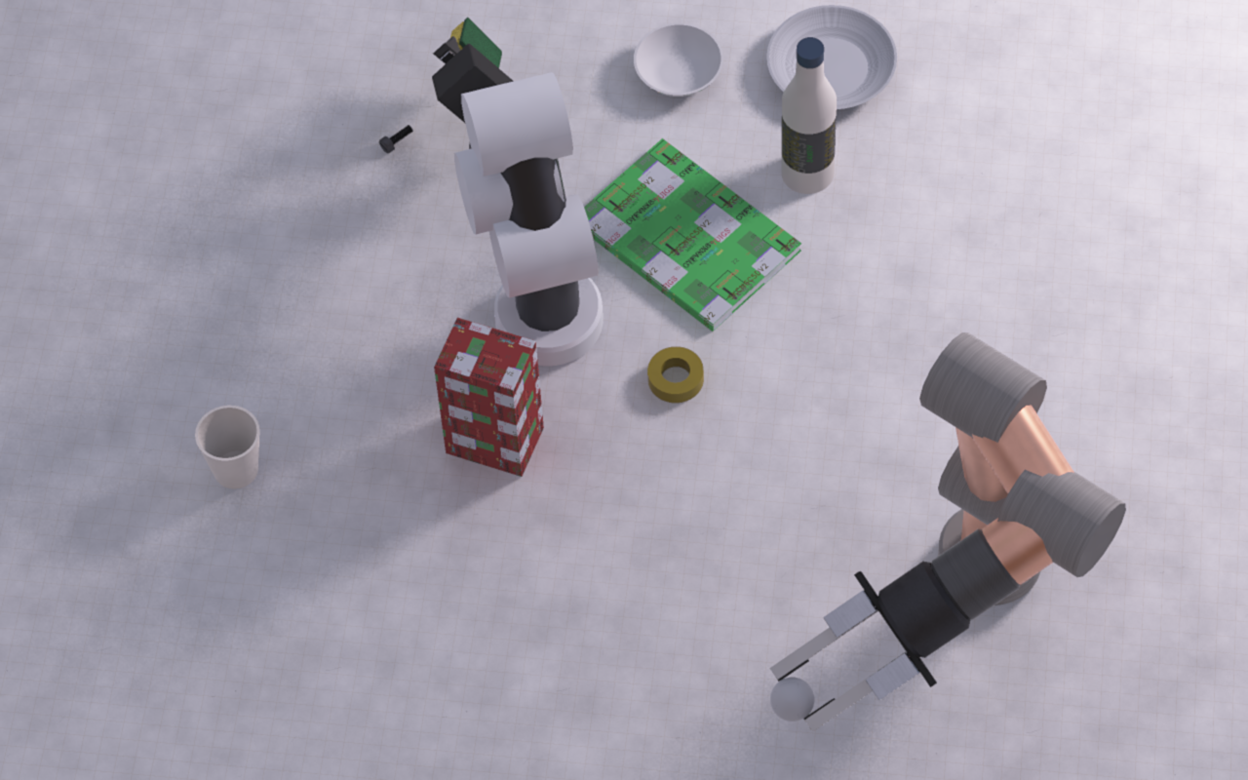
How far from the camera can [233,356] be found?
4125 mm

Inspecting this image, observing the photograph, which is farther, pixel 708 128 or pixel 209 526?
pixel 708 128

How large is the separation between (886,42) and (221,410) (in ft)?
2.930

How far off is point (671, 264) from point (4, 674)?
85.6 centimetres

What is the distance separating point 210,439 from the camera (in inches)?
158.21

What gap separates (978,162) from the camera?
423.2cm

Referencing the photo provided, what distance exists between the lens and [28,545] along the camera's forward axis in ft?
13.143

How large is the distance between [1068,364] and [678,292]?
17.08 inches

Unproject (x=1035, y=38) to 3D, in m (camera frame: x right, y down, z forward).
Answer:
(0.474, -0.405, 4.321)

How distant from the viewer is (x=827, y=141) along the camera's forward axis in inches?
163.13

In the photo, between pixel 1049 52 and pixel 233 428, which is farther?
pixel 1049 52

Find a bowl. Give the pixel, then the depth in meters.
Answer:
(679,58), 4.316 meters

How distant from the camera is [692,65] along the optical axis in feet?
14.142

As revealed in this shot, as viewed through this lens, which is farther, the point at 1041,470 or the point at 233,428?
the point at 233,428

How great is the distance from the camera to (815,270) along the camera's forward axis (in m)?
4.161

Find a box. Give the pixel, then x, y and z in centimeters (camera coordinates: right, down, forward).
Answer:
(489,396), at (-14.0, 0.7, 391.0)

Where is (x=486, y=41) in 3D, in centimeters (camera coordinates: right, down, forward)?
(-15.6, -39.4, 423.9)

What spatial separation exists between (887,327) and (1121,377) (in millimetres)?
261

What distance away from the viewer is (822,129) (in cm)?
411.7
